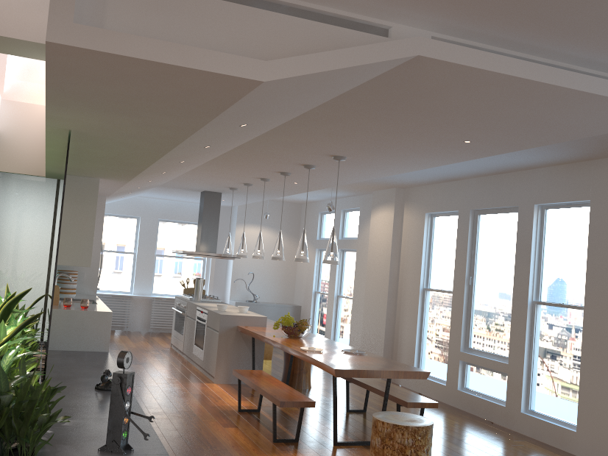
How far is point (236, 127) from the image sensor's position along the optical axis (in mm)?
4305

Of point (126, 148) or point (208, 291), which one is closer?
point (126, 148)

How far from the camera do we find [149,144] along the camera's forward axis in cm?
462

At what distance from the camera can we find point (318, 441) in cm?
563

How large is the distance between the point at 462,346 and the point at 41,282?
4.98 m

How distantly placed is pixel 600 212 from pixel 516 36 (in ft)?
10.9

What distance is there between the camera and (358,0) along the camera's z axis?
2929 millimetres

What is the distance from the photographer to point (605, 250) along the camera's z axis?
19.3ft

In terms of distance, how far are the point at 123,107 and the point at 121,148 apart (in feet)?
4.84

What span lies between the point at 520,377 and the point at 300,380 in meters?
2.58

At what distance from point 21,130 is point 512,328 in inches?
231

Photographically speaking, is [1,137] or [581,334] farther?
[1,137]

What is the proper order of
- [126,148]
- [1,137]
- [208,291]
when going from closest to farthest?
[126,148] < [1,137] < [208,291]

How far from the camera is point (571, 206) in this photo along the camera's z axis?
254 inches

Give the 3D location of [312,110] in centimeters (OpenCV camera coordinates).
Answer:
(6, -77, 431)

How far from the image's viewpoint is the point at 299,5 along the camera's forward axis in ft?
9.80

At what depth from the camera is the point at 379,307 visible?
9353 mm

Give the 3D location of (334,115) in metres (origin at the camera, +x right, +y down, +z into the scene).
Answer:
(0.21, -0.76, 4.41)

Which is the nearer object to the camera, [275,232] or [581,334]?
[581,334]

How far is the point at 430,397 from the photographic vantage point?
8.16m

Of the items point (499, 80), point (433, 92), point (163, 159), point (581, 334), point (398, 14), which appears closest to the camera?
point (398, 14)

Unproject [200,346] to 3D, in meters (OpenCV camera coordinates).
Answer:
(-1.37, 1.58, 8.62)

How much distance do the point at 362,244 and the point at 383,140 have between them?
5.33 meters
